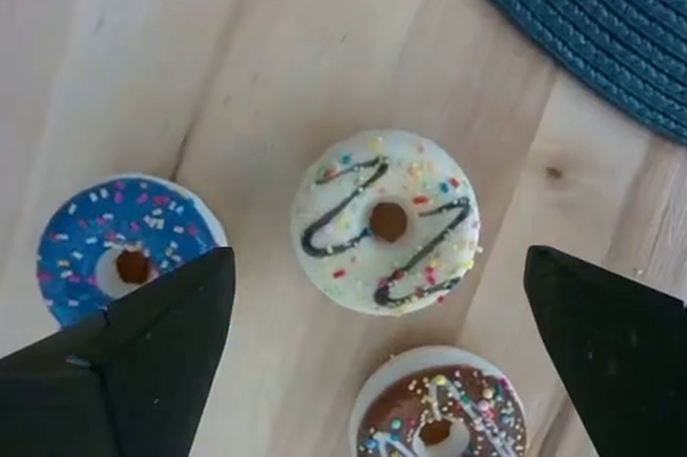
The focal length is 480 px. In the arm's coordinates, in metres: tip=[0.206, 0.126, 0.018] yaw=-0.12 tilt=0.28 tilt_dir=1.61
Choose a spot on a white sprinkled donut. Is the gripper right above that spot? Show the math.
White sprinkled donut: pixel (386, 213)
Spot straight below the gripper: (391, 264)
Offset right in the image ≈ -0.001 m
Offset up in the image ≈ 0.012 m
Image right, in the arm's axes = (cos(yaw), sin(yaw)) = (cos(-0.12), sin(-0.12)) = (0.993, -0.120)
Image up, in the arm's axes = (-sin(yaw), cos(yaw)) = (0.120, 0.993)
Move = offset right · image right + offset up · image up = -0.001 · (0.993, -0.120) + 0.012 · (0.120, 0.993) = (0.000, 0.012) m
Goal = tip + move = (0.206, 0.126) + (0.000, 0.012) = (0.206, 0.138) m
Length of the move = √(0.000² + 0.012²) = 0.012 m
Lined up (within 0.02 m)? 0.012 < 0.02, so yes
